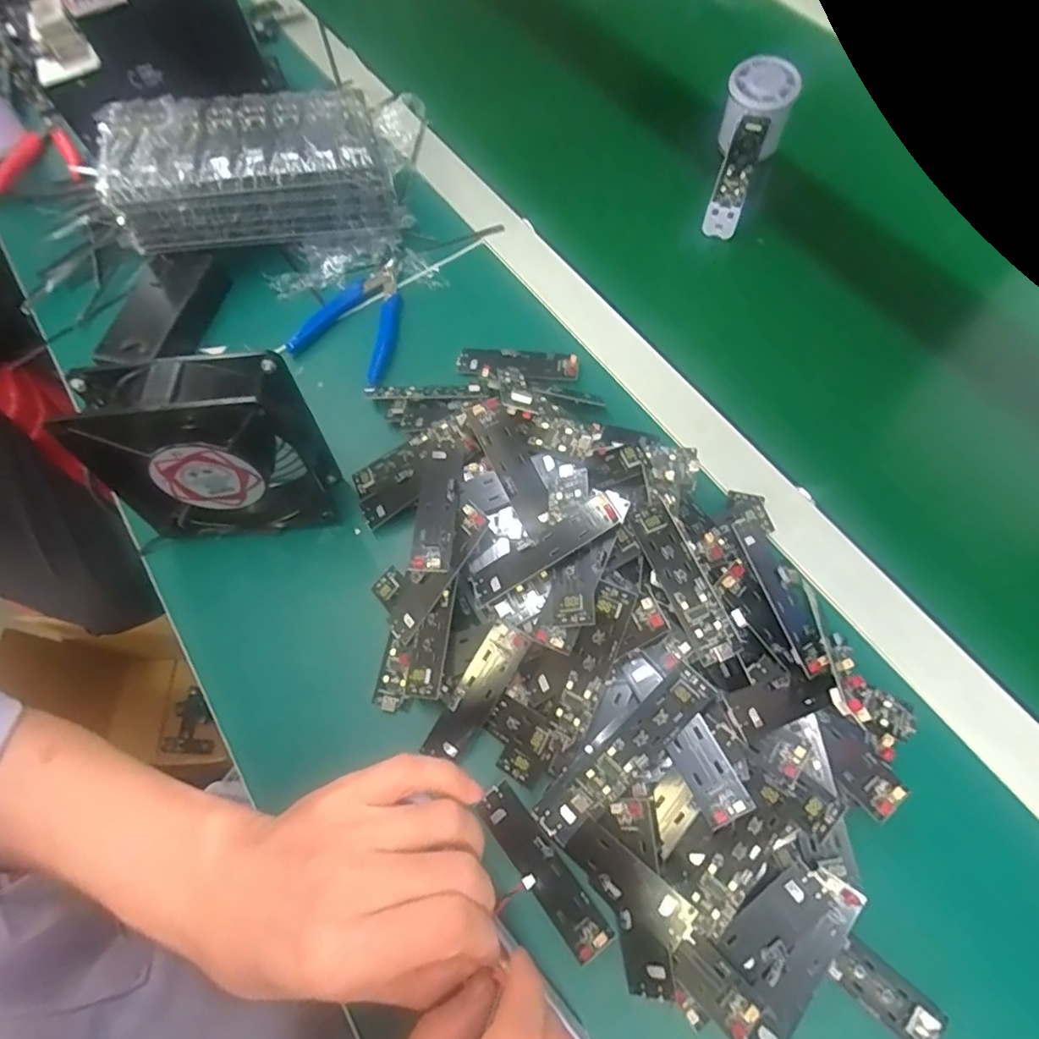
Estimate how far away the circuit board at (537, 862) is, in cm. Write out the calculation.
Opposite edges: (488, 791), (599, 952)
Physical size: about 10.3 cm
Size in pixels = sqrt((599 - 488)^2 + (952 - 791)^2) = 196 px
Focal length: about 590 px
Depth = focal length * physical size / size in pixels = 590 * 10.3 / 196 = 31.0 cm
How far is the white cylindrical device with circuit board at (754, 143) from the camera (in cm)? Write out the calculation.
Opposite edges: (776, 56), (702, 233)
Physical size: about 16.4 cm
Size in pixels = sqrt((776 - 702)^2 + (233 - 56)^2) = 192 px
Depth = focal length * physical size / size in pixels = 590 * 16.4 / 192 = 50.4 cm
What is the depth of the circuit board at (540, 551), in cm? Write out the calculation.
Opposite edges: (476, 594), (613, 505)
Physical size: about 9.1 cm
Size in pixels = sqrt((613 - 476)^2 + (594 - 505)^2) = 163 px
Depth = focal length * physical size / size in pixels = 590 * 9.1 / 163 = 32.9 cm
